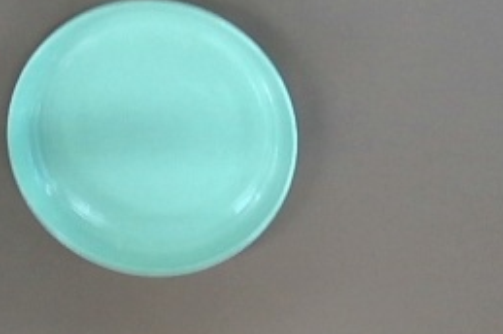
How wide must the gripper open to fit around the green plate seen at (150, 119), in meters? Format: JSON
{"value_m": 0.198}
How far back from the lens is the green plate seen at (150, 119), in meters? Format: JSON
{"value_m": 0.530}
